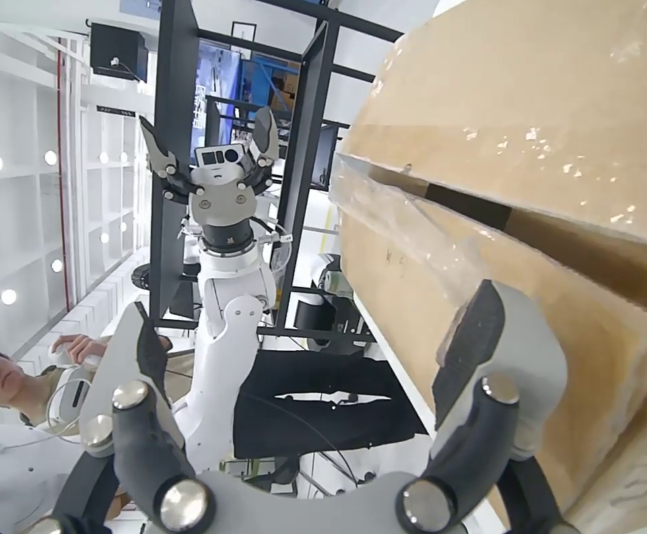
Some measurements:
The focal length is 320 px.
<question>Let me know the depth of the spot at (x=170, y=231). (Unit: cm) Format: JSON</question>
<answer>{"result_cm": 84.3}</answer>
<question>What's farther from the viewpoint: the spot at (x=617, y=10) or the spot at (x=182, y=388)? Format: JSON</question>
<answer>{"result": "spot at (x=182, y=388)"}</answer>
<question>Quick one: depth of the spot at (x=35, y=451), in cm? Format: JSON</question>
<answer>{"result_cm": 40.7}</answer>
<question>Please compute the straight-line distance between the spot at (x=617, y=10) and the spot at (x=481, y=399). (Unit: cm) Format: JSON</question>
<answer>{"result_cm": 14.7}</answer>
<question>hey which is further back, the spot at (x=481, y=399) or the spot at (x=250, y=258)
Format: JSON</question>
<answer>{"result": "spot at (x=250, y=258)"}</answer>
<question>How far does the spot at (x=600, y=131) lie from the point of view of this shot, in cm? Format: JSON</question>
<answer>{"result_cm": 10.2}</answer>
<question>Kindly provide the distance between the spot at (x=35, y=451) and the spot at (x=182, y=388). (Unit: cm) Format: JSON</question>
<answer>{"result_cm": 55.0}</answer>
